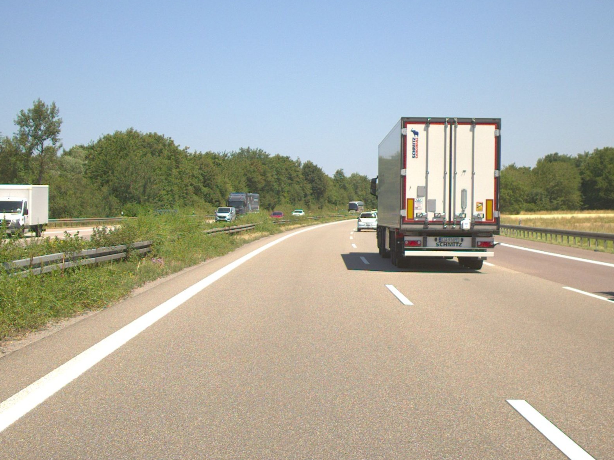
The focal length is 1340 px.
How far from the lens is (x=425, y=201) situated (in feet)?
110

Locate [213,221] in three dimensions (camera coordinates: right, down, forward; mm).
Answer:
(-3752, -323, 53605)

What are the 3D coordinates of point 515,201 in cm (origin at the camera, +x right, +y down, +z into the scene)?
(518, -70, 3334)

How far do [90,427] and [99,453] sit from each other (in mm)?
1050

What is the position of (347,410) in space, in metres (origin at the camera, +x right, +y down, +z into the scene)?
(0.31, 1.38, 10.28)

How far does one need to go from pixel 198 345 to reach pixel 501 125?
65.4 feet

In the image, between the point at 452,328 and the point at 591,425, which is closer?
the point at 591,425

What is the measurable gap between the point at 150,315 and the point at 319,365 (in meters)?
6.19

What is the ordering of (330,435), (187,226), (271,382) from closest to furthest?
1. (330,435)
2. (271,382)
3. (187,226)

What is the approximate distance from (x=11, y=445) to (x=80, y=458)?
28.0 inches

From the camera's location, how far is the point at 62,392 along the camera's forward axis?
36.4 feet

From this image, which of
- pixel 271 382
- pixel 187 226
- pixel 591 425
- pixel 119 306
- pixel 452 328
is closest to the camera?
pixel 591 425

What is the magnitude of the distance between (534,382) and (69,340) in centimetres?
581

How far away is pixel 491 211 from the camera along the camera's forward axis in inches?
1323

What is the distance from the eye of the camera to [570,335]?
55.1 ft

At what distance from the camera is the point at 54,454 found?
837 cm

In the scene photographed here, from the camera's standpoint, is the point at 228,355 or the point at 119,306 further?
the point at 119,306

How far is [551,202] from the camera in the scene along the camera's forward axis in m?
33.5

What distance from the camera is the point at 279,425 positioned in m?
9.59

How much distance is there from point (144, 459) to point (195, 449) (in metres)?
0.54

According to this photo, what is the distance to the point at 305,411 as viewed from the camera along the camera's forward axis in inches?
402

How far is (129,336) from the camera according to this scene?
52.6 feet

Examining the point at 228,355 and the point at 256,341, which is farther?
the point at 256,341
